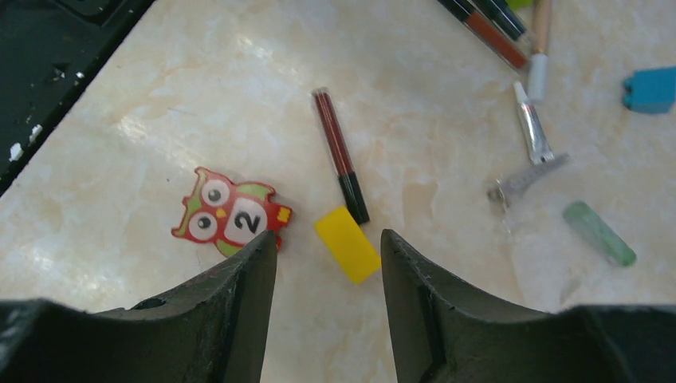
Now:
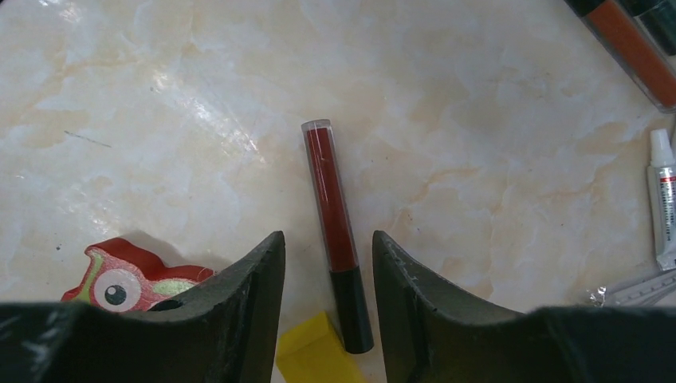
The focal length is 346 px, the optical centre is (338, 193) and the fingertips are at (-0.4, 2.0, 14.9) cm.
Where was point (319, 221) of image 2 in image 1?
[327, 150]
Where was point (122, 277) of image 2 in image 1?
[218, 184]
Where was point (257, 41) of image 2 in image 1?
[279, 47]
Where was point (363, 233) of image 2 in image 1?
[354, 155]
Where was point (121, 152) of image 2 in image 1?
[203, 118]
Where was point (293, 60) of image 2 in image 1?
[301, 57]
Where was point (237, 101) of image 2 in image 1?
[271, 83]
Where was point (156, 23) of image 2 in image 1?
[219, 41]
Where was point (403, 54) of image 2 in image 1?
[365, 50]
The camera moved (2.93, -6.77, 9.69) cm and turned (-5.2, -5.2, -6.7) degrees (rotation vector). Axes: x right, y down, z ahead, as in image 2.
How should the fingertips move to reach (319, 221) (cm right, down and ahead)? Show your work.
In image 1: (327, 150)
Lens distortion: small
With the camera's turn undone = (327, 150) rotated by (5.2, 5.2, 6.7) degrees = (366, 118)
Shift in y = 118 - 221 = -103 px
Pixels from centre = 118 - 193 = -75 px
Depth = (focal length * move down - pixels from centre * move ahead) / shift = (346 * (-6.77) - (-75) * 9.69) / (-103) = (-2342.42 - (-726.75)) / (-103) = -1615.67 / (-103) = 15.7 cm
Right of the camera = (x - centre x) * depth / focal length = (319 - 338) * 15.7 / 346 = -0.9 cm
Down from the camera = (y - centre y) * depth / focal length = (221 - 193) * 15.7 / 346 = 1.3 cm
From the fingertips = (right, down, depth) - fingertips = (-0.9, 1.3, 15.7) - (-0.4, 2.0, 14.9) = (-0.5, -0.7, 0.8) cm
Would closing now pinch that exact spot? maybe
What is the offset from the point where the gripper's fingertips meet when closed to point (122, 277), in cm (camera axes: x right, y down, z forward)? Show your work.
In image 1: (218, 184)
Lens distortion: small
With the camera's turn undone = (218, 184) rotated by (5.2, 5.2, 6.7) degrees = (255, 141)
Shift in y = 141 - 277 = -136 px
Pixels from centre = 141 - 193 = -52 px
Depth = (focal length * move down - pixels from centre * move ahead) / shift = (346 * (-6.77) - (-52) * 9.69) / (-136) = (-2342.42 - (-503.88)) / (-136) = -1838.54 / (-136) = 13.5 cm
Right of the camera = (x - centre x) * depth / focal length = (122 - 338) * 13.5 / 346 = -8.4 cm
Down from the camera = (y - centre y) * depth / focal length = (277 - 193) * 13.5 / 346 = 3.3 cm
From the fingertips = (right, down, depth) - fingertips = (-8.4, 3.3, 13.5) - (-0.4, 2.0, 14.9) = (-8.0, 1.3, -1.4) cm
Would closing now pinch that exact spot? no
